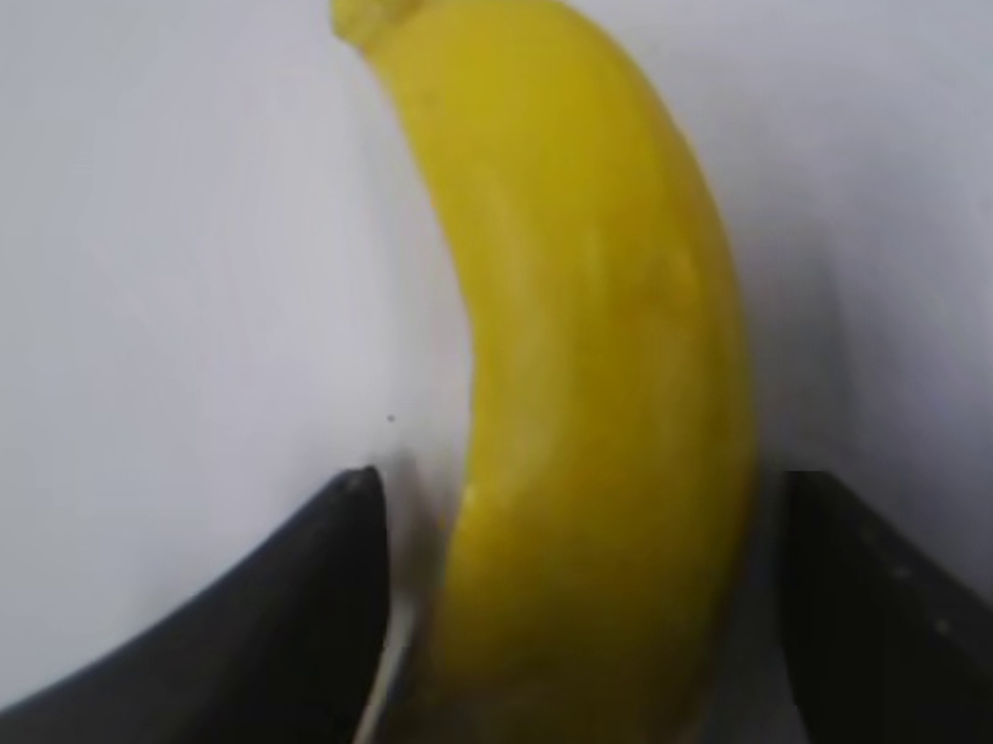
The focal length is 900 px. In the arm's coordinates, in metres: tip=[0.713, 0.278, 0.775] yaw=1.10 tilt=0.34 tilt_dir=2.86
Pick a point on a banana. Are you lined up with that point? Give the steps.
Banana: at (592, 380)
Where the gripper would land: (585, 541)
Gap right in the picture: about 0.002 m
Gap up in the picture: about 0.025 m
Picture right, in the arm's axes = (cos(yaw), sin(yaw)) = (cos(1.10), sin(1.10)) = (0.454, 0.891)
Picture up, in the arm's axes = (-sin(yaw), cos(yaw)) = (-0.891, 0.454)
Move = gap right * picture right + gap up * picture up = 0.002 * (0.454, 0.891) + 0.025 * (-0.891, 0.454) = (-0.021, 0.013) m
Target = tip + move = (0.713, 0.278) + (-0.021, 0.013) = (0.692, 0.291) m
Distance to move = sqrt((-0.021)^2 + 0.013^2) = 0.025 m
Lined up (within 0.02 m)? 0.025 >= 0.02, so no
